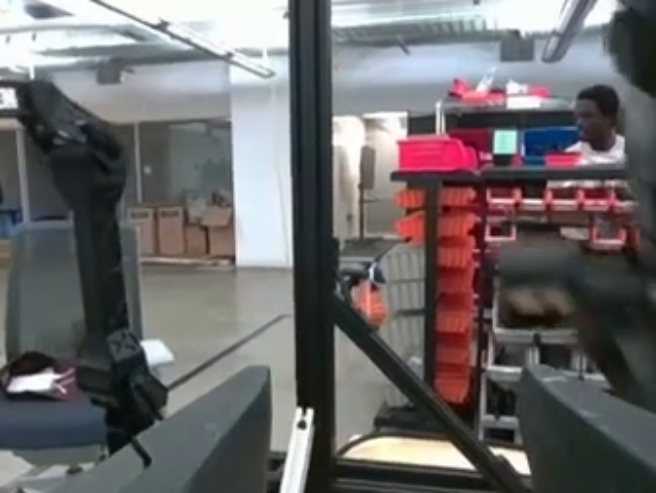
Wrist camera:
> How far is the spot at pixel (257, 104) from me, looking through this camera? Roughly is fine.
The depth of the spot at pixel (257, 104) is 5.7 metres.
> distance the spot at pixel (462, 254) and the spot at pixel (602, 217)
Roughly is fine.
Straight-line distance, the spot at pixel (462, 254) to the spot at pixel (602, 217): 0.6 metres.
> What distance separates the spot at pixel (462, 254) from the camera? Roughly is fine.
The spot at pixel (462, 254) appears at a camera distance of 2.6 metres.
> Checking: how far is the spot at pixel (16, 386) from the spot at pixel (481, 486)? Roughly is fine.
Measured point to point, the spot at pixel (16, 386) and the spot at pixel (481, 486) are 1.8 metres apart.
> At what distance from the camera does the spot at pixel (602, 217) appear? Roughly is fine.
The spot at pixel (602, 217) is at a depth of 2.2 metres.
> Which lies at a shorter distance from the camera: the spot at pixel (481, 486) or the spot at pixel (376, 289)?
In the depth comparison of the spot at pixel (481, 486) and the spot at pixel (376, 289), the closer one is the spot at pixel (481, 486).
